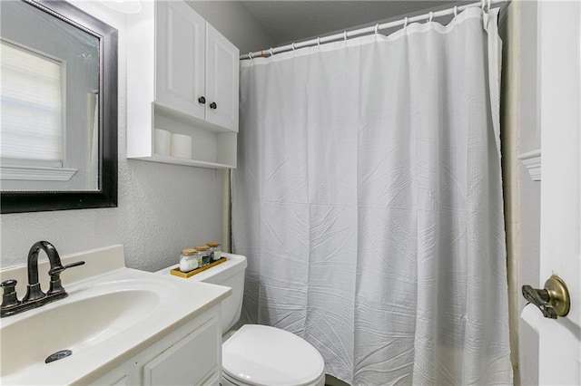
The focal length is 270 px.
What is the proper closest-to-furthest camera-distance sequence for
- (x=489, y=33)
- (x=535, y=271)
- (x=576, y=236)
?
(x=576, y=236) < (x=535, y=271) < (x=489, y=33)

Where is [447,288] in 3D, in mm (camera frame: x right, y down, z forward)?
(762, 466, 1329)

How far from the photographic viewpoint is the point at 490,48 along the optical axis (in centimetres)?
123

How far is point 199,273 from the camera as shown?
117 centimetres

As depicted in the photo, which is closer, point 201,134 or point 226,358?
point 226,358

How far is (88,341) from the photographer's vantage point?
808mm

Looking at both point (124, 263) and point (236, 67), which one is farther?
point (236, 67)

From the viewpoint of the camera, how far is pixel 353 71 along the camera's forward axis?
1.45m

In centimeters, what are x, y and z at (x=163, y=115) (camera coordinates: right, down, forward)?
(-57, -35, 124)

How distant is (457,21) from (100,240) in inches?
70.9

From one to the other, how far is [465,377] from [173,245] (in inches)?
59.3

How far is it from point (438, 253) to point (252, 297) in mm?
1091

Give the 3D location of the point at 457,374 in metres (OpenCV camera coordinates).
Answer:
(0.79, 0.86, 1.29)

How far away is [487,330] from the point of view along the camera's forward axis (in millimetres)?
1253

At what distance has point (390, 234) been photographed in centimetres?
137

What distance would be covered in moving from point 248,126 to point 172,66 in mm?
653

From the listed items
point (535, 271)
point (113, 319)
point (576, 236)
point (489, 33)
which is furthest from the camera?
point (489, 33)

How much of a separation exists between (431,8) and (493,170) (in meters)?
1.30

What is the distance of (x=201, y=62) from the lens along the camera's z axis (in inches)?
49.0

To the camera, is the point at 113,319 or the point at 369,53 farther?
the point at 369,53

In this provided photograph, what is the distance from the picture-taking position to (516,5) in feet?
3.90

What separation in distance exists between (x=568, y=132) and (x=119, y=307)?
3.95ft

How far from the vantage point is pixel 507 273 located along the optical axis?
1255mm
